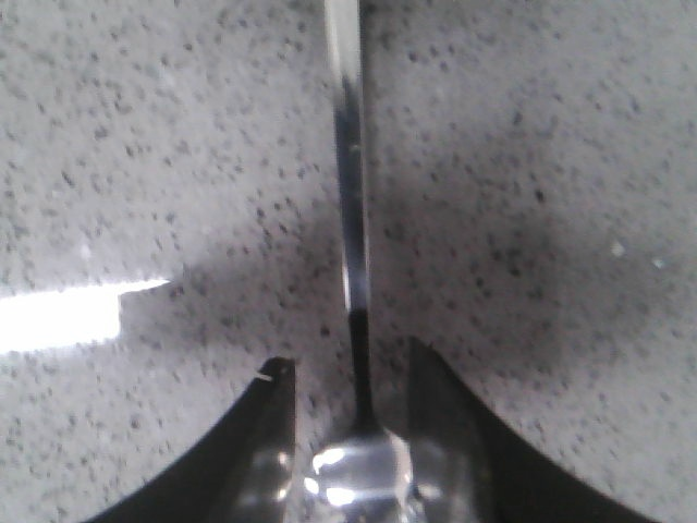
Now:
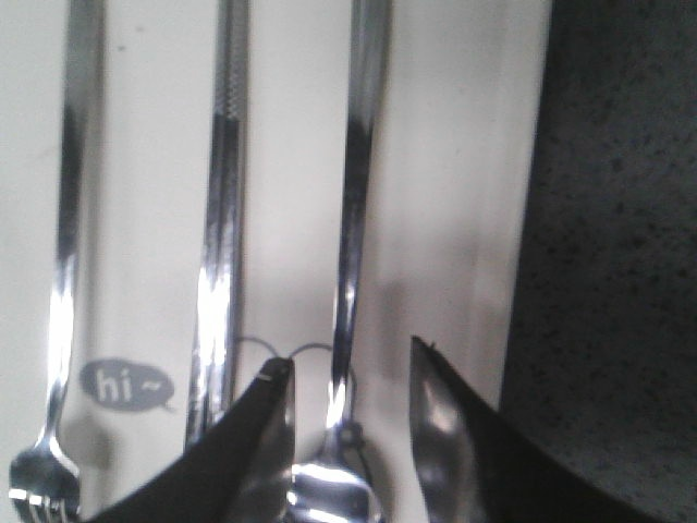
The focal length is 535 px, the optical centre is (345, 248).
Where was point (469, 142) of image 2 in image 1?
out of view
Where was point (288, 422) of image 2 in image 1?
on the gripper
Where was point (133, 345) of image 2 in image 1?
out of view
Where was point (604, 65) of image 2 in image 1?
out of view
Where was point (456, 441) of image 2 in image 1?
on the gripper
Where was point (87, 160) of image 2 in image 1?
out of view
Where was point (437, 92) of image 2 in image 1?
out of view
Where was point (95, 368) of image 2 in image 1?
out of view
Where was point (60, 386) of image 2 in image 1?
out of view
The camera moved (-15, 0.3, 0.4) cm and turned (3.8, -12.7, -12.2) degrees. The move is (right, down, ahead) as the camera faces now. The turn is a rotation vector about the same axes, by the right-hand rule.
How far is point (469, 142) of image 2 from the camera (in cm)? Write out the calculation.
Same point in image 1: out of view, so can't triangulate
Estimated depth ≈ 14.6 cm
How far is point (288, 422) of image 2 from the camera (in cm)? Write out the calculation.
Same point in image 1: it moves with the camera, so can't triangulate
Estimated depth ≈ 10.2 cm
